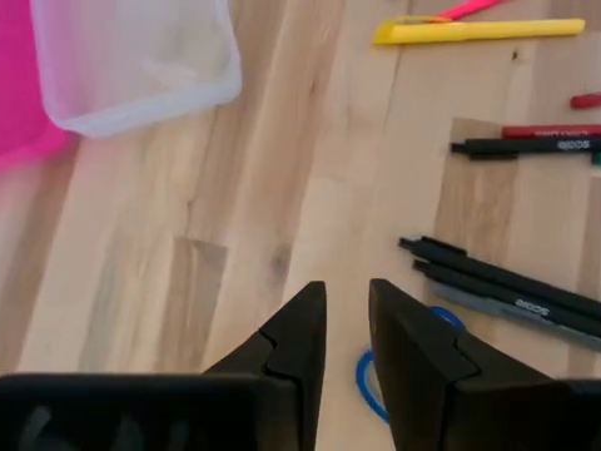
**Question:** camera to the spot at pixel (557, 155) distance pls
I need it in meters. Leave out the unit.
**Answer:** 0.254

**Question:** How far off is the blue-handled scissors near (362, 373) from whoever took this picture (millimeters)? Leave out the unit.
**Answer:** 248

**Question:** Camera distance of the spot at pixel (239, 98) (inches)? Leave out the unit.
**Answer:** 11.6

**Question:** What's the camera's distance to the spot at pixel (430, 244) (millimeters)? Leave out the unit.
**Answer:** 253

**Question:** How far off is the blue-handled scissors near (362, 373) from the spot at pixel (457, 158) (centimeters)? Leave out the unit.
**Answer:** 15.1

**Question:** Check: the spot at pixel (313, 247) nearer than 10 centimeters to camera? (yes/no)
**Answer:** No.

